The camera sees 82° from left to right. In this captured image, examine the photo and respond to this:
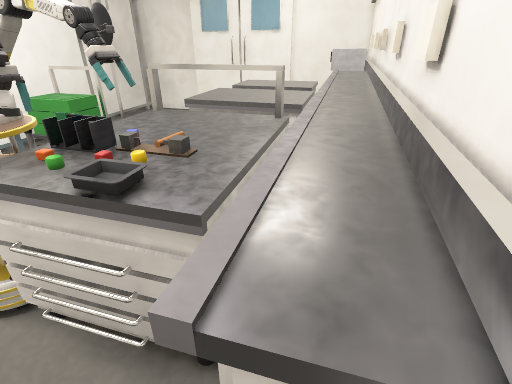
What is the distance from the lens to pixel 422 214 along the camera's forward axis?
0.48m

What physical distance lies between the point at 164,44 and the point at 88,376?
598.3cm

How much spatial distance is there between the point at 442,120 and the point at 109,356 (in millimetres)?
1533

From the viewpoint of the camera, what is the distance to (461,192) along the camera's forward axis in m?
0.37

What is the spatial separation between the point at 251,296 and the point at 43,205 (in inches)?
38.50

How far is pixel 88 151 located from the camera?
1.28 meters

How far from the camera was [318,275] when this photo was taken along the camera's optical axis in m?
0.36

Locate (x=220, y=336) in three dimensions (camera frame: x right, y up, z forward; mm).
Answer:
(-34, -140, 283)

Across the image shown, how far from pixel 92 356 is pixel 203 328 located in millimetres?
1335

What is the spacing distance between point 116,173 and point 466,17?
3.636 ft

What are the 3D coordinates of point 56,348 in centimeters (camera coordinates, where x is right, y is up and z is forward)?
(-90.2, -70.8, 132.1)

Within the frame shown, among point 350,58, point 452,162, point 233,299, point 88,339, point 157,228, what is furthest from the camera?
point 350,58

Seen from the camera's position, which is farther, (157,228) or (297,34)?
(297,34)

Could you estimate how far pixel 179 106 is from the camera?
627.9cm

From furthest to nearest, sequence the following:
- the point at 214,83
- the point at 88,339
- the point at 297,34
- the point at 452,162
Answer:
the point at 214,83 > the point at 297,34 > the point at 88,339 > the point at 452,162

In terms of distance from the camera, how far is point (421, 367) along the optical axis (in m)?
0.25

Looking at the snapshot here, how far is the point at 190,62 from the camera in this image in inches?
228.06

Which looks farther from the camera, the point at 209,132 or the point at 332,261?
the point at 209,132

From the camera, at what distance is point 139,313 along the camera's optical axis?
3.677 feet

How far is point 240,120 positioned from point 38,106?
3.10 m

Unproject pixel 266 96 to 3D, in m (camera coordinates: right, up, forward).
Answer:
(0.096, 0.870, 2.658)

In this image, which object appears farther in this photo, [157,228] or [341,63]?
[341,63]

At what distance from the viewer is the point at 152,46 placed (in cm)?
587.4
